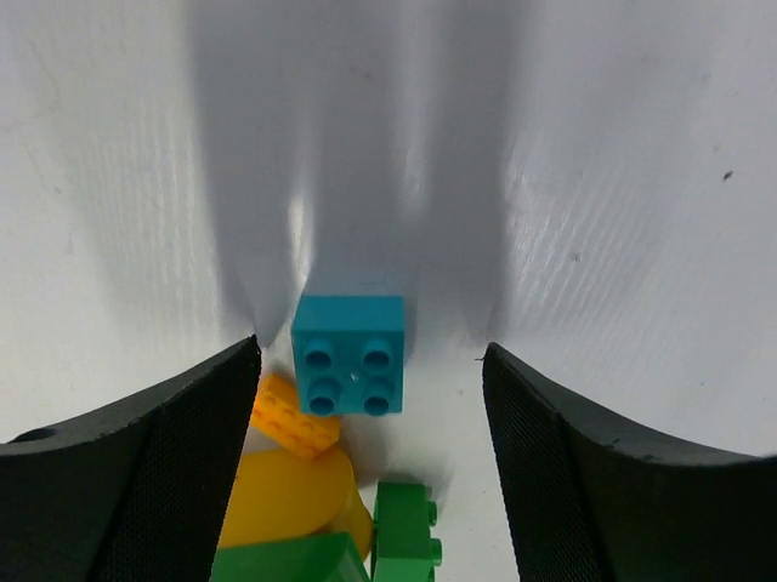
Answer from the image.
Is 3 centimetres more than the distance from the fingertips to the teal brick? True or false?

true

